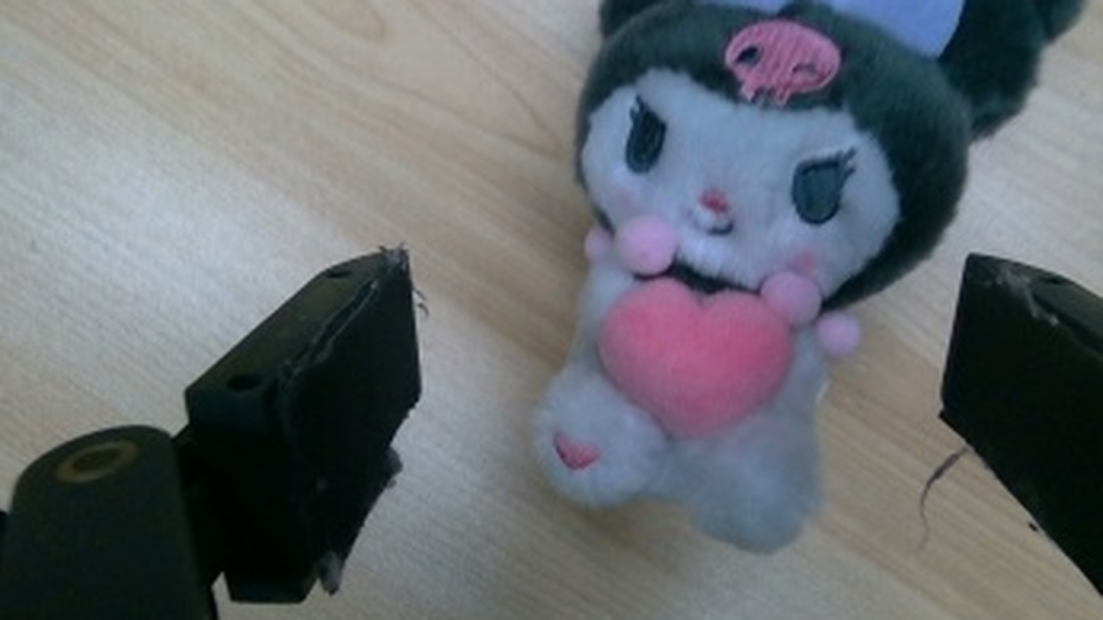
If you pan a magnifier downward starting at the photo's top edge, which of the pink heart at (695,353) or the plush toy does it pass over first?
the plush toy
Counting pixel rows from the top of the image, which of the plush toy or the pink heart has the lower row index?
the plush toy
